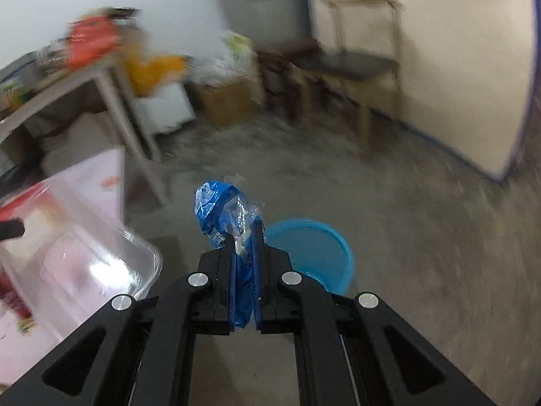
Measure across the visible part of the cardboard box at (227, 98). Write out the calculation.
Physical span ≈ 27.5 cm
Edge pixels: (224, 83), (234, 124)
Apparent span = √((234 − 224)² + (124 − 83)²) = 42 px
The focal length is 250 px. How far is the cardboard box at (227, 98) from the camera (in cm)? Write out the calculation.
Depth = focal length × physical span / apparent span = 250 × 27.5 / 42 = 163.7 cm
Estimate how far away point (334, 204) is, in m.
0.904
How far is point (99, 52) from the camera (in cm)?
87.1
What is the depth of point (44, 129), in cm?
163.4
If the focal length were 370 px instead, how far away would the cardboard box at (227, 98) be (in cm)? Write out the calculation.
Depth = focal length × physical span / apparent span = 370 × 27.5 / 42 = 242.3 cm
